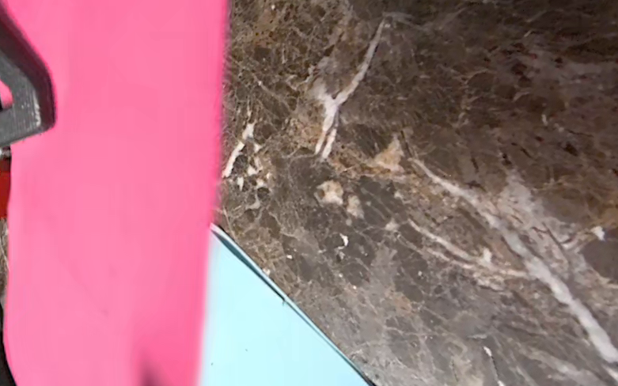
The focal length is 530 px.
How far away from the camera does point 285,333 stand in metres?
0.31

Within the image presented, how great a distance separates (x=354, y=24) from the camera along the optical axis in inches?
11.32

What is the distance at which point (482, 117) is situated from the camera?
252 millimetres

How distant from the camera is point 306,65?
1.000 feet

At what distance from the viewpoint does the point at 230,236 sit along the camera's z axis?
0.34 metres

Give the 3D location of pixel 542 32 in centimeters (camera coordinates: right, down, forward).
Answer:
(8.4, -5.9, 23.9)

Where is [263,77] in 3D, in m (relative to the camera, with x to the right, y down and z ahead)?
(-0.027, -0.064, 0.323)

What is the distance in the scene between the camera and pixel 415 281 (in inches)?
10.57

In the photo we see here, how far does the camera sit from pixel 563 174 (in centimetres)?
23.6

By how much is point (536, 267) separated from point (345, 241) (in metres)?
0.08

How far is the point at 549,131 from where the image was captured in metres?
0.24

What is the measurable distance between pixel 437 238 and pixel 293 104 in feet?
0.32

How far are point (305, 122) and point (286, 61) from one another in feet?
0.12

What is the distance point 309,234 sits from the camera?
11.88 inches

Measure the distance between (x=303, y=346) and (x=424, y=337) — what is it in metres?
0.07

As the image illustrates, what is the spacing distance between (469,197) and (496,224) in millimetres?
13

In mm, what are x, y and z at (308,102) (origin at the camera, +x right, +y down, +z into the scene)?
(-2, -46, 304)
